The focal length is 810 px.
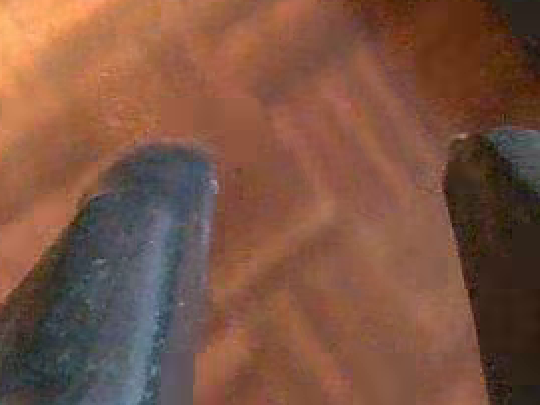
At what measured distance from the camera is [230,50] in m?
0.713

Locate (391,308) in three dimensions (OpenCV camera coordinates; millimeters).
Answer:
(108, 94, 724)

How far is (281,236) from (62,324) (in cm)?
65.8

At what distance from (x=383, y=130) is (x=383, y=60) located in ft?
0.214

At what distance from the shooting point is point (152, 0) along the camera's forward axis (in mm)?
705

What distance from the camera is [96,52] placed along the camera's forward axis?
0.698m

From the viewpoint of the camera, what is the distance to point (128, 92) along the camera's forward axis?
70.2 cm

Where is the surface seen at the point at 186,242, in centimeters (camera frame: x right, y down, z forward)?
(-0.8, 0.4, 7.6)

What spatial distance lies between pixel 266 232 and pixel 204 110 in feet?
0.401

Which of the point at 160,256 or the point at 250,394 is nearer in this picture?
the point at 160,256

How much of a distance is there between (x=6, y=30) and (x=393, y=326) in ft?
1.413

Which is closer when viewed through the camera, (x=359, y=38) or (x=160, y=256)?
(x=160, y=256)

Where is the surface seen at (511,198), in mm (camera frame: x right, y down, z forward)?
(24, 0, 80)

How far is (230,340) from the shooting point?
2.342ft

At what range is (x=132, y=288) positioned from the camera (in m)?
0.066

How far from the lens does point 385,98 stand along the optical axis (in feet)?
2.392

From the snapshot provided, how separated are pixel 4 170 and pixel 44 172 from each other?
3.3 centimetres

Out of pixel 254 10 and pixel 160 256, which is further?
pixel 254 10

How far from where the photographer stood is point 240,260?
71.6cm

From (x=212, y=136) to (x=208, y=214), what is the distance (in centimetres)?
63.1

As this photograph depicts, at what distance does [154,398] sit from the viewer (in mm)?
61
